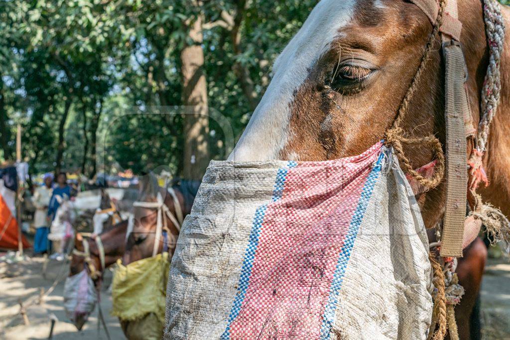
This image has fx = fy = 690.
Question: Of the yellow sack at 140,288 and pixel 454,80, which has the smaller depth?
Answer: pixel 454,80

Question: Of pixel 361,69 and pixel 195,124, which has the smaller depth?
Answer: pixel 361,69

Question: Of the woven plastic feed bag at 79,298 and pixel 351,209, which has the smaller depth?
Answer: pixel 351,209

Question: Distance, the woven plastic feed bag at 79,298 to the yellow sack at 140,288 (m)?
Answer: 0.58m

